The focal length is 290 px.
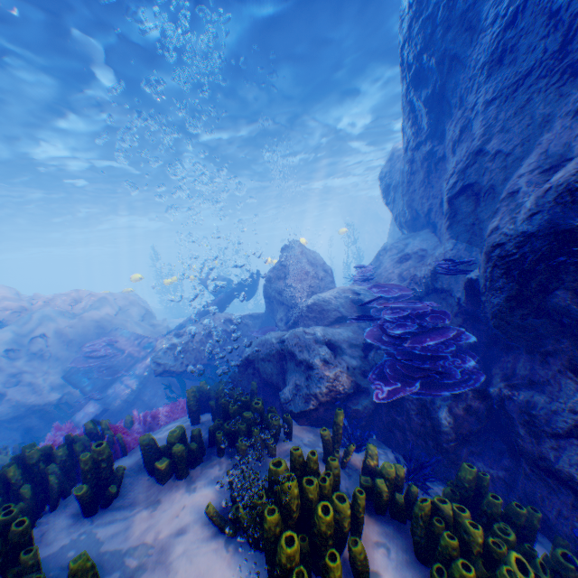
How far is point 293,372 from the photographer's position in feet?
18.1

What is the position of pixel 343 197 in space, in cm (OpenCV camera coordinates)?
(756, -1268, 3997)

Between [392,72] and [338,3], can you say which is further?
[392,72]

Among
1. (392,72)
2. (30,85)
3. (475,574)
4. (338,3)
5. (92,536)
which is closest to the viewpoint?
(475,574)

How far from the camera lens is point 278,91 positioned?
46.5ft

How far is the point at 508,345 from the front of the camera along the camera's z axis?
425 cm

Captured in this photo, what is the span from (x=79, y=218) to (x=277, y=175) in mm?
23841

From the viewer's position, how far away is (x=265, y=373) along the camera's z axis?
6.02 meters

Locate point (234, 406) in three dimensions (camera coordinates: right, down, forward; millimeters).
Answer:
(-821, 1770, 4340)

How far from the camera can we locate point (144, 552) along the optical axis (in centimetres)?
286

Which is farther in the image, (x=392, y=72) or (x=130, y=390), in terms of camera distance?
(x=392, y=72)

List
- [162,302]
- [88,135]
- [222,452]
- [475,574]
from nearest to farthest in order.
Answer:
[475,574]
[222,452]
[88,135]
[162,302]

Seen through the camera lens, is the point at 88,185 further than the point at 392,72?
Yes

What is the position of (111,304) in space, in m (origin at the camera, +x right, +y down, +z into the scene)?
(-8.55, 0.76, 13.92)

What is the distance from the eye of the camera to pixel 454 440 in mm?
4109

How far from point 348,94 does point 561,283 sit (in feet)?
50.9

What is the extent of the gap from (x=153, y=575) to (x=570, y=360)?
4.93m

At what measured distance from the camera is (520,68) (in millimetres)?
4645

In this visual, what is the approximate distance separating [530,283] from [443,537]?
9.56 ft

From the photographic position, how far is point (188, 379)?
10.9 metres

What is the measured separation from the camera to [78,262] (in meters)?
79.2

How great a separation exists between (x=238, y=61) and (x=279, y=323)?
1079cm

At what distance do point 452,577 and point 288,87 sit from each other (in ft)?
55.0
